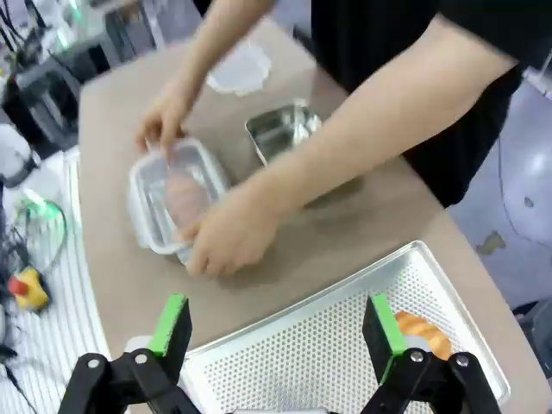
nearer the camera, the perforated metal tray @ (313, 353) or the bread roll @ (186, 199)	the perforated metal tray
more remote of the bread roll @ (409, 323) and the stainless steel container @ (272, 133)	the stainless steel container
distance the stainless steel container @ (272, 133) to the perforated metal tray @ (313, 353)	393 mm
